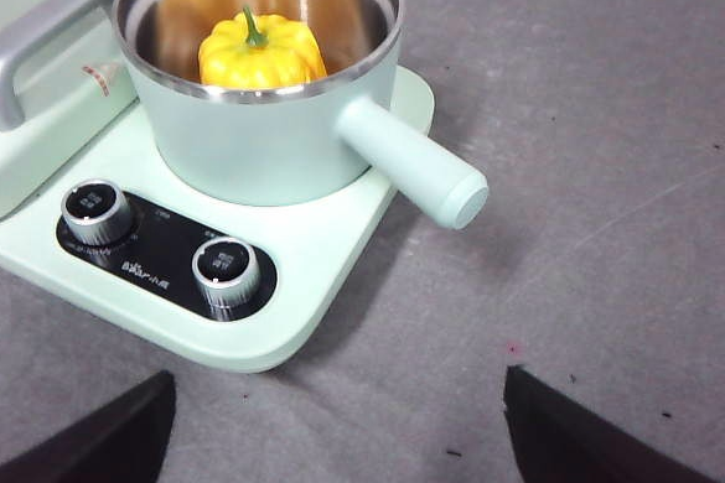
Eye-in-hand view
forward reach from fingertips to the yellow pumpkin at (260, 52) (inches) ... 10
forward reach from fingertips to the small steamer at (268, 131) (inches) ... 7
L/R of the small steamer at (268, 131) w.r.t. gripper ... left
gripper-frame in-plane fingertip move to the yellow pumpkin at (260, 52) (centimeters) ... 5 left / 6 up
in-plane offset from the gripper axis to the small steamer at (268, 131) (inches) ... 1 left / 1 up
